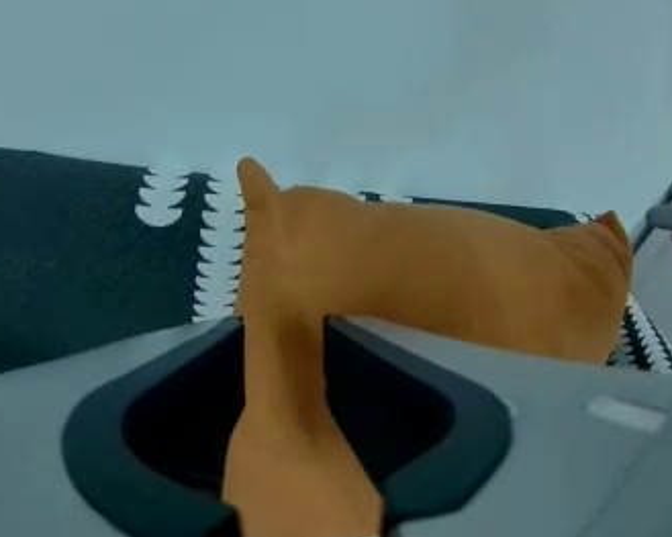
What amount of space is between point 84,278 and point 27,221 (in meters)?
0.09

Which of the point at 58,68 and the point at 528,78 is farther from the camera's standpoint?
the point at 528,78

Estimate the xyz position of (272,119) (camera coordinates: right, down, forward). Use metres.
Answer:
(-0.062, -0.148, 0.278)

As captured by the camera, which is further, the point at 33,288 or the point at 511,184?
the point at 511,184

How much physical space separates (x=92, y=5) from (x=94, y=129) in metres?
0.13

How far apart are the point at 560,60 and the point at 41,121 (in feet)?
2.06

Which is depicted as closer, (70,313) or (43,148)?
(43,148)

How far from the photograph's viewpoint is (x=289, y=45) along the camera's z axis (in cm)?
22.7

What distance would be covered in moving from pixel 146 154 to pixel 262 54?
0.533ft

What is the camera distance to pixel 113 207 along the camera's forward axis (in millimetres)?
251

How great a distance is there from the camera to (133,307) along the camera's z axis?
11.96 inches

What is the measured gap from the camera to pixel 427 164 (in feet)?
1.19

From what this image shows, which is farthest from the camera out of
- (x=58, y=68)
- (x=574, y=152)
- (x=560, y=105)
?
(x=574, y=152)

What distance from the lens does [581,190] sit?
0.49m

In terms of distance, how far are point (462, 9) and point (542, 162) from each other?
0.909ft

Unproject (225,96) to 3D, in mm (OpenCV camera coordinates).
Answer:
(-105, -161, 249)

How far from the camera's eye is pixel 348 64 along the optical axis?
0.25 meters

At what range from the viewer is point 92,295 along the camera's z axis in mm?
286

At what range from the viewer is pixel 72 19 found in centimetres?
15.2

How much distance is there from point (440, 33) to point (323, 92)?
138 millimetres

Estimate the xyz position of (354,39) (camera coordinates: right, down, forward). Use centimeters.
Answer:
(2.3, -21.1, 23.6)

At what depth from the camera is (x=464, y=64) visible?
0.28 m

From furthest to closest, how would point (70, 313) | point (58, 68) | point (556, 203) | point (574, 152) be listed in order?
point (556, 203), point (574, 152), point (70, 313), point (58, 68)
